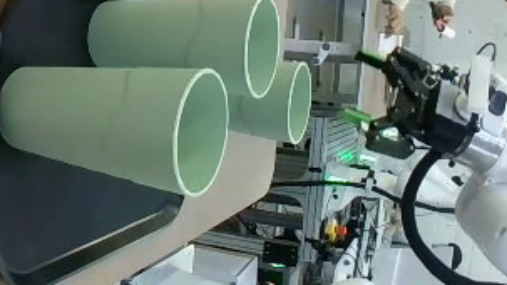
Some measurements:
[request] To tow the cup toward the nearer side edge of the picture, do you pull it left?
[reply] yes
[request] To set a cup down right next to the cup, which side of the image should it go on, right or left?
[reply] left
